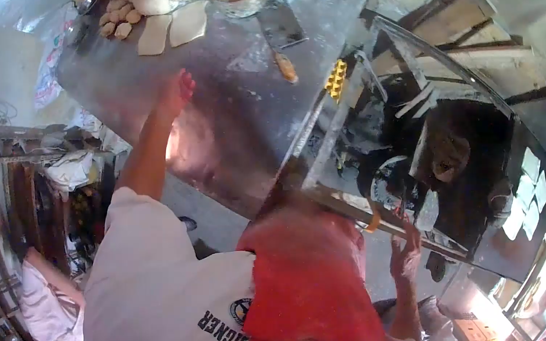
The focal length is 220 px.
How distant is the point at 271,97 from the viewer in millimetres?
549

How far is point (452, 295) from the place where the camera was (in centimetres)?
122.4

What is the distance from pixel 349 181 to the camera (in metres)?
1.19

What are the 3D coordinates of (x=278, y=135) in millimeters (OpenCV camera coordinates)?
(13, -88, 556)

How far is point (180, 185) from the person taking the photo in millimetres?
1242

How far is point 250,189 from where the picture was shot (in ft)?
1.90

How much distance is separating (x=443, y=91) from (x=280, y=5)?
691 mm

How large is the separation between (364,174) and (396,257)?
2.530 feet

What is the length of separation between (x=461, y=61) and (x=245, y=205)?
2.695 ft

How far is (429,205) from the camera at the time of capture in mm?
876

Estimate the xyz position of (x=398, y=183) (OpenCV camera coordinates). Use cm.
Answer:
(69.0, 8.2, 109.8)

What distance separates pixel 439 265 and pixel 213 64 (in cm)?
167.6

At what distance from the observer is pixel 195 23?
553 mm

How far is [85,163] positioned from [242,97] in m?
1.14

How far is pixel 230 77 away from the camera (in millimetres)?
557

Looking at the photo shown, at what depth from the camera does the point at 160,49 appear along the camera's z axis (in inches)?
22.61

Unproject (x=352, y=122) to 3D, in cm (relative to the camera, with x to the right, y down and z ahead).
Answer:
(42.6, -25.4, 112.8)
